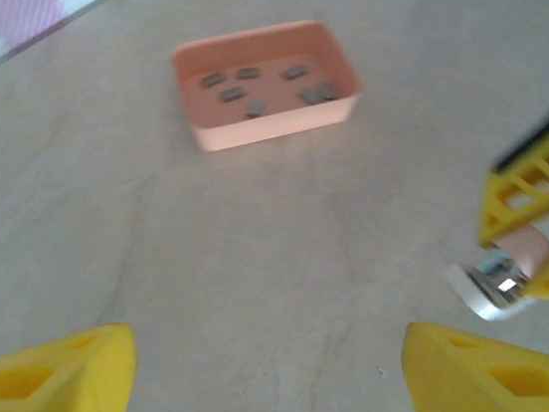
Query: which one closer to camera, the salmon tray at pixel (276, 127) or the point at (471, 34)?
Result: the salmon tray at pixel (276, 127)
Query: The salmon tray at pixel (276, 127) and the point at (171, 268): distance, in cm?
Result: 17.1 cm
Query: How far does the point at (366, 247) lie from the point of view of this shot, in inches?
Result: 13.9 in
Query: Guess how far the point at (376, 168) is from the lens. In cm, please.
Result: 39.6 cm
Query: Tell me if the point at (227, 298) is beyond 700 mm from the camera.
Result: no
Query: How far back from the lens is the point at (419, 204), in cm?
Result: 37.7 cm
